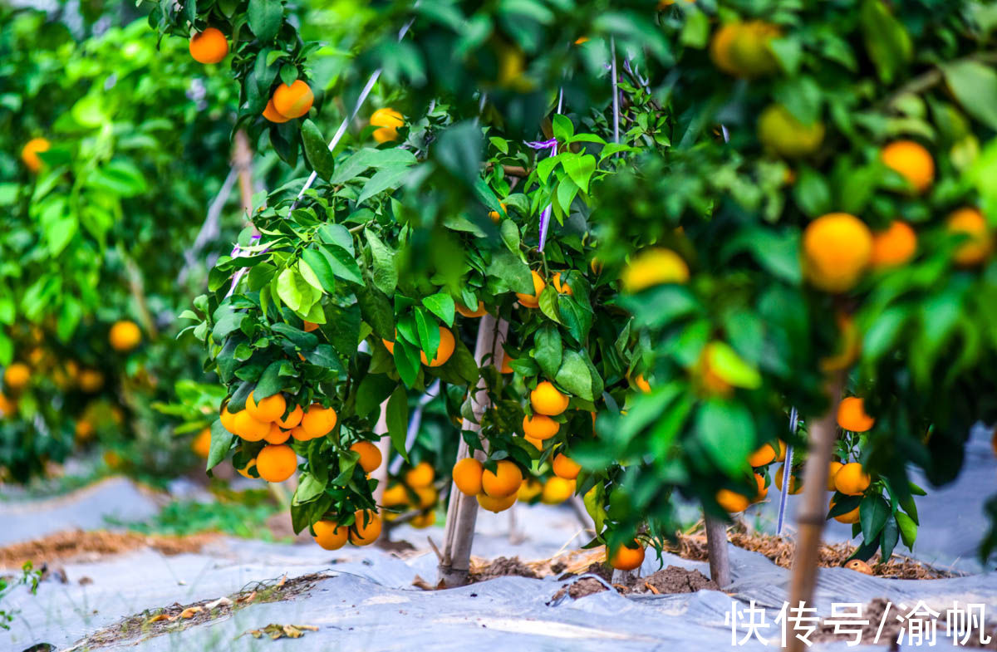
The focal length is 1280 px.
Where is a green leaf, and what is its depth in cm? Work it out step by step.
Pixel: (726, 433)
Opposite edges: (713, 399), (739, 473)
Apparent size = √((739 − 713)² + (473 − 399)²) = 78 px
Physical size ≈ 7.6 cm
Distance from the camera = focal length × physical size / apparent size = 1280 × 7.6 / 78 = 124.7 cm
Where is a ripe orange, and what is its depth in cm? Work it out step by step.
Pixel: (836, 252)
Opposite edges: (826, 290), (846, 213)
Apparent size = √((846 − 826)² + (290 − 213)²) = 80 px
Physical size ≈ 8.1 cm
Distance from the camera = focal length × physical size / apparent size = 1280 × 8.1 / 80 = 129.6 cm
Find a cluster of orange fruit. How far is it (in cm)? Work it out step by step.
Pixel: (277, 432)
Opposite edges: (226, 429), (335, 423)
Apparent size = √((335 − 226)² + (429 − 423)²) = 109 px
Physical size ≈ 16.4 cm
Distance from the camera = focal length × physical size / apparent size = 1280 × 16.4 / 109 = 192.6 cm
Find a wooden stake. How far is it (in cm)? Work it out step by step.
Pixel: (459, 499)
Opposite edges: (450, 585), (493, 316)
Apparent size = √((493 − 450)² + (585 − 316)²) = 272 px
Physical size ≈ 52.0 cm
Distance from the camera = focal length × physical size / apparent size = 1280 × 52.0 / 272 = 244.7 cm
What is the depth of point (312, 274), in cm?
179.8
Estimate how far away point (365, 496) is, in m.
2.17
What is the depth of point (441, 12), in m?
1.29
